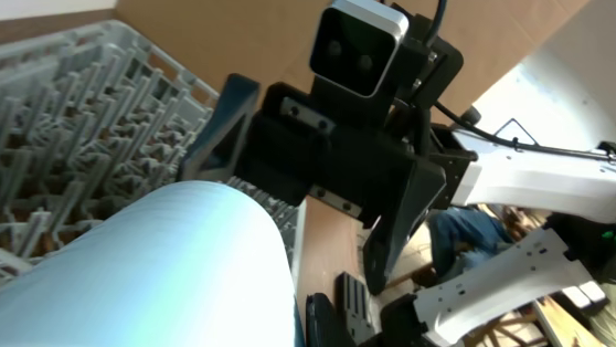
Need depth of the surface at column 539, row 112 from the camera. The depth is 262.0 centimeters.
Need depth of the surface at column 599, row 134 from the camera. The depth is 263.8 centimeters.
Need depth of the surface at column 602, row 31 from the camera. The depth is 238.7 centimeters.
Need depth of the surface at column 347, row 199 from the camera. The depth is 23.9 centimeters.
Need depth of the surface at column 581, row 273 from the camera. The depth is 38.6 centimeters.
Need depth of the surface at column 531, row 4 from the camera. The depth is 77.9 centimeters.
